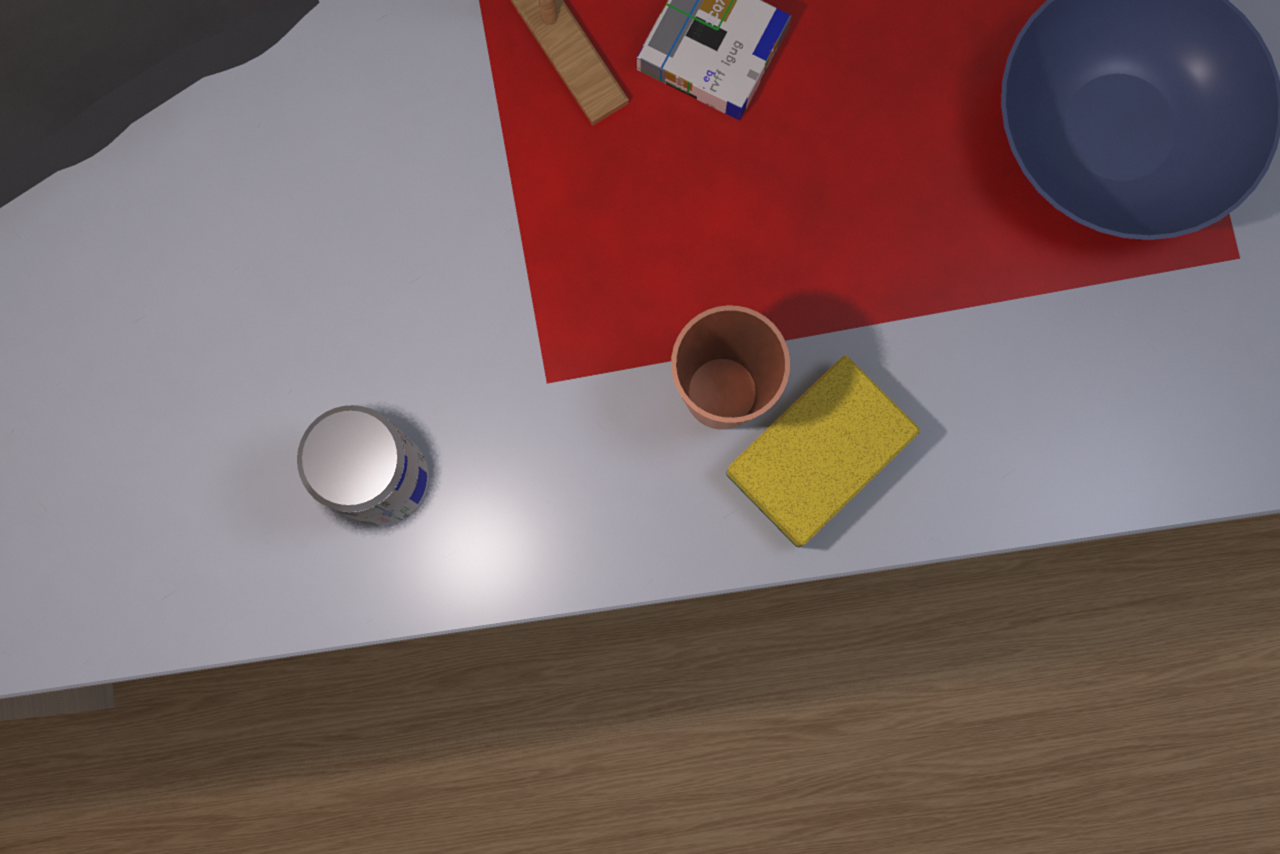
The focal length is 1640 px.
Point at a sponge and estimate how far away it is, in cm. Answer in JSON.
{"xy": [822, 451], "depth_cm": 109.1}
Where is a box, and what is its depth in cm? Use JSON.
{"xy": [714, 49], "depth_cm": 113.7}
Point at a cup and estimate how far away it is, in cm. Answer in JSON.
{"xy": [730, 366], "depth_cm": 113.0}
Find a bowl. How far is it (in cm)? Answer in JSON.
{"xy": [1142, 112], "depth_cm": 115.3}
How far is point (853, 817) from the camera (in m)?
1.691
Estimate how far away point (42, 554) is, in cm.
111.8
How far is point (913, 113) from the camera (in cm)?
115.7
